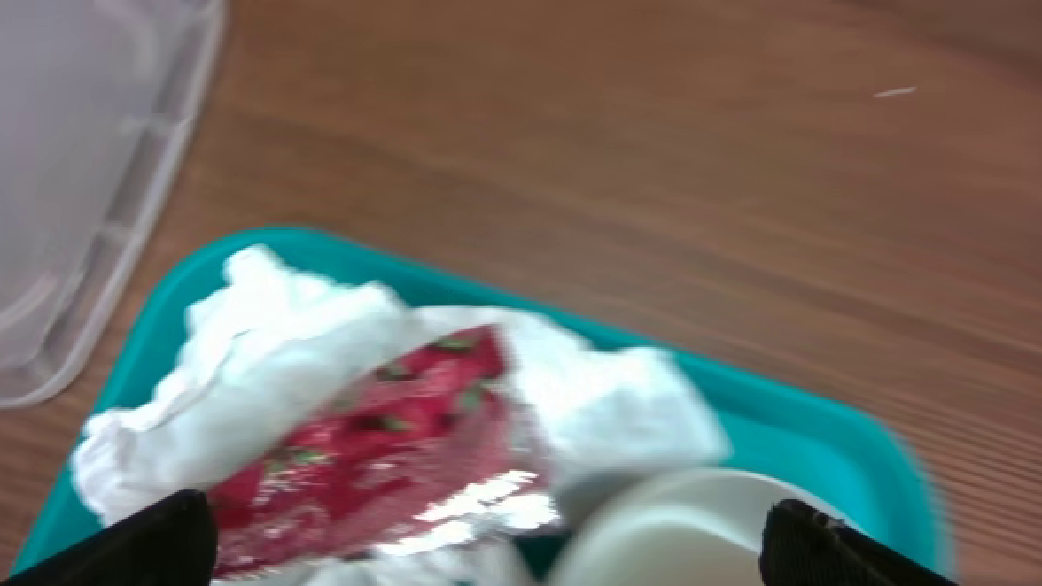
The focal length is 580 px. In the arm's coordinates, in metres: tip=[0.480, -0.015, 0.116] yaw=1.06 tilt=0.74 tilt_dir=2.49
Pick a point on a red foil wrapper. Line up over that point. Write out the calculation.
Red foil wrapper: pixel (369, 445)
Going straight down, the gripper lands at: (453, 505)
Gap right in the picture ≈ -0.025 m
Gap up in the picture ≈ 0.017 m
Picture right, in the arm's axes = (cos(yaw), sin(yaw)) = (cos(1.06), sin(1.06)) = (0.489, 0.872)
Picture up, in the arm's axes = (-sin(yaw), cos(yaw)) = (-0.872, 0.489)
Move = gap right × picture right + gap up × picture up = -0.025 × (0.489, 0.872) + 0.017 × (-0.872, 0.489) = (-0.027, -0.013) m
Target = tip + move = (0.480, -0.015) + (-0.027, -0.013) = (0.453, -0.028) m
Distance to move = √((-0.027)² + (-0.013)²) = 0.030 m
Already lined up (within 0.02 m)? 0.030 ≥ 0.02, so no
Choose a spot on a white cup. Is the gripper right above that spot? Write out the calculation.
White cup: pixel (677, 558)
Going straight down, the gripper lands at: (453, 505)
Gap right in the picture ≈ 0.064 m
Gap up in the picture ≈ -0.014 m
Picture right, in the arm's axes = (cos(yaw), sin(yaw)) = (cos(1.06), sin(1.06)) = (0.489, 0.872)
Picture up, in the arm's axes = (-sin(yaw), cos(yaw)) = (-0.872, 0.489)
Move = gap right × picture right + gap up × picture up = 0.064 × (0.489, 0.872) + (-0.014) × (-0.872, 0.489) = (0.044, 0.049) m
Target = tip + move = (0.480, -0.015) + (0.044, 0.049) = (0.524, 0.034) m
Distance to move = √(0.044² + 0.049²) = 0.066 m
Lined up (within 0.02 m)? 0.066 ≥ 0.02, so no
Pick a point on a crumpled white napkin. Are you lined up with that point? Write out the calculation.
Crumpled white napkin: pixel (305, 346)
Going straight down, the gripper lands at: (453, 505)
Gap right in the picture ≈ -0.051 m
Gap up in the picture ≈ 0.053 m
Picture right, in the arm's axes = (cos(yaw), sin(yaw)) = (cos(1.06), sin(1.06)) = (0.489, 0.872)
Picture up, in the arm's axes = (-sin(yaw), cos(yaw)) = (-0.872, 0.489)
Move = gap right × picture right + gap up × picture up = -0.051 × (0.489, 0.872) + 0.053 × (-0.872, 0.489) = (-0.071, -0.019) m
Target = tip + move = (0.480, -0.015) + (-0.071, -0.019) = (0.409, -0.034) m
Distance to move = √((-0.071)² + (-0.019)²) = 0.073 m
Lined up (within 0.02 m)? 0.073 ≥ 0.02, so no
